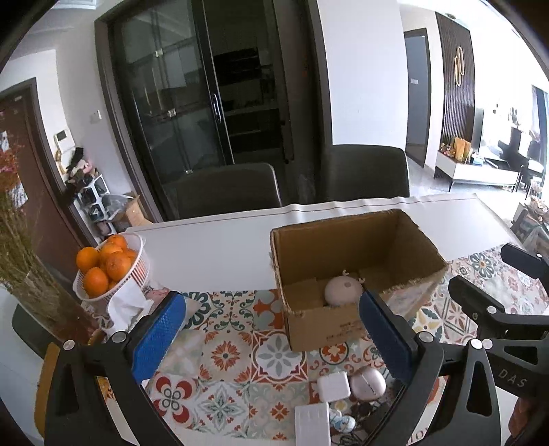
**Question:** what depth is the point at (249, 188) at
(Unit: centimetres) Use a full sentence.
**Answer:** The camera sees the point at (249, 188) at a depth of 66.7 centimetres.

**Question:** If I drew a straight line from the white charger block located at (331, 385) to the white table located at (213, 247), how long would it be? (Unit: centimetres) Use a full sentence.
**Answer:** The straight-line distance between the white charger block located at (331, 385) and the white table located at (213, 247) is 42.8 centimetres.

**Question:** Depth comparison between the open cardboard box located at (373, 236) and the white charger block located at (331, 385): which is farther? Use a full sentence.
**Answer:** Checking the open cardboard box located at (373, 236) against the white charger block located at (331, 385), the farther from the camera turns out to be the open cardboard box.

**Question:** What's farther from the viewpoint: the pinkish oval case located at (368, 382) or the white table located at (213, 247)? Use a full sentence.
**Answer:** Of the pinkish oval case located at (368, 382) and the white table located at (213, 247), the camera is farther from the white table.

**Question:** I want the one farther from the camera, the point at (303, 161) or the point at (173, 257). Use a full sentence.
**Answer:** Of the point at (303, 161) and the point at (173, 257), the more distant from the viewpoint is the point at (303, 161).

**Question:** Looking at this photo, is the point at (304, 347) farther from the camera than the point at (191, 232)?
**Answer:** No.

**Question:** Tell me: the point at (191, 325) or the point at (161, 175), which is nearer the camera? Use a full sentence.
**Answer:** Between the point at (191, 325) and the point at (161, 175), the lens is nearest to the point at (191, 325).

**Question:** What's the 3D distance the pinkish oval case located at (368, 382) to the point at (303, 161)? (Unit: centimetres) Use a full sentence.
**Answer:** Measured in 3D, the distance from the pinkish oval case located at (368, 382) to the point at (303, 161) is 158.2 centimetres.

